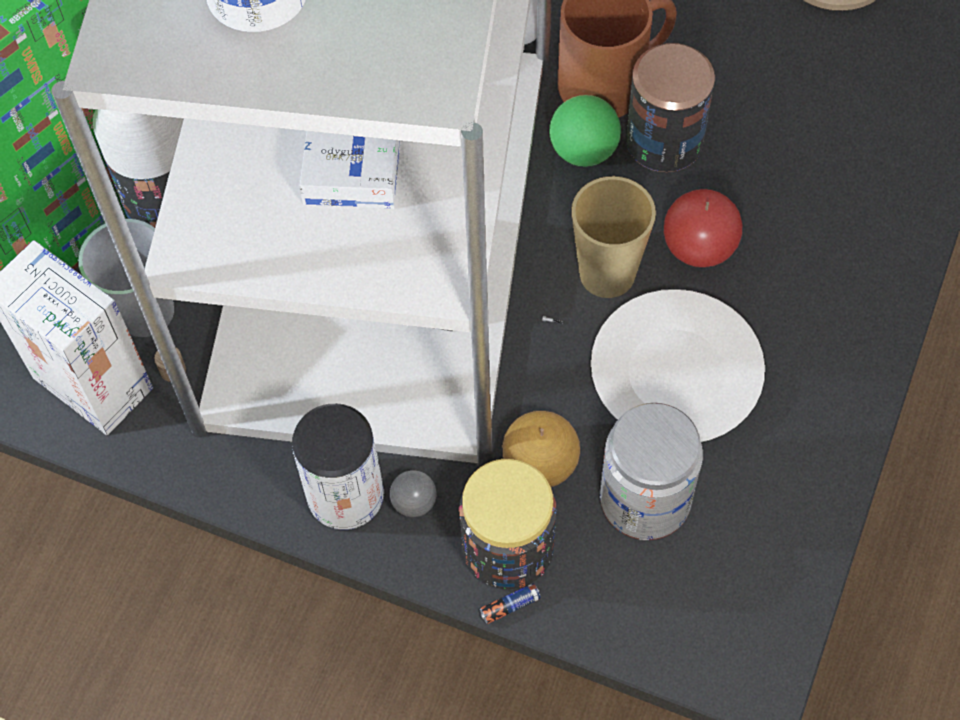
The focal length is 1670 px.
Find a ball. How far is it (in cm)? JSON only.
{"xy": [585, 130], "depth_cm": 155.0}
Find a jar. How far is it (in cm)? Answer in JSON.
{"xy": [508, 524], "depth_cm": 132.3}
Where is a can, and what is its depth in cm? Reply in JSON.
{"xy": [669, 107], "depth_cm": 150.4}
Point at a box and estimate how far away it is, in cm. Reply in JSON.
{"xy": [71, 337], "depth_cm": 134.4}
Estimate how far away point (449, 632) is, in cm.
231.4
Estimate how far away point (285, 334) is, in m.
1.51
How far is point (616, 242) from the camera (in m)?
1.54
